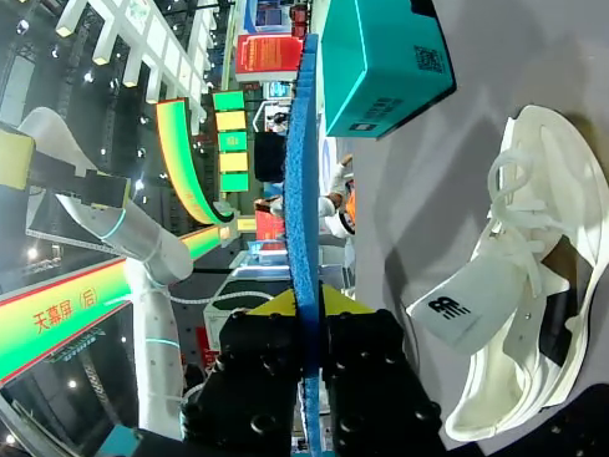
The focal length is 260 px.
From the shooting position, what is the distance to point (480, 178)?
27.9 cm

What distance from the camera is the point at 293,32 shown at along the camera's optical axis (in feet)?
18.059

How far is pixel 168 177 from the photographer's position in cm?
724.9

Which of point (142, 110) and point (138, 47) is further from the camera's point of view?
point (142, 110)

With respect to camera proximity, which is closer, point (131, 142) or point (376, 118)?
point (376, 118)

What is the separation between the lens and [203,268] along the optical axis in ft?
25.511

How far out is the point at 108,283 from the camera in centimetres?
470.6

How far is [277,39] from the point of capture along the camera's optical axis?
18.653 feet

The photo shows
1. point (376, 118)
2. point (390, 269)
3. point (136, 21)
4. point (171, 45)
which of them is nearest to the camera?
point (376, 118)

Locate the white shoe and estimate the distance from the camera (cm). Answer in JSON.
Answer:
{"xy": [529, 280], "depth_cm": 11.9}

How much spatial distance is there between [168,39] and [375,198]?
328.66 inches

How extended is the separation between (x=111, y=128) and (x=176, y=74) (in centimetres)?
287.5

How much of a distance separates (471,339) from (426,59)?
0.350 metres

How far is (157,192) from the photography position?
6961mm

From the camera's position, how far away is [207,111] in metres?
7.247

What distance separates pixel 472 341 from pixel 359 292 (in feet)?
2.781

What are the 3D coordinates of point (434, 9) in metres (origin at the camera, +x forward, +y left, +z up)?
(0.274, -0.210, 0.342)

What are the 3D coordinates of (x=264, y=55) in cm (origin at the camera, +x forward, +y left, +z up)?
(591.4, 111.1, 458.0)
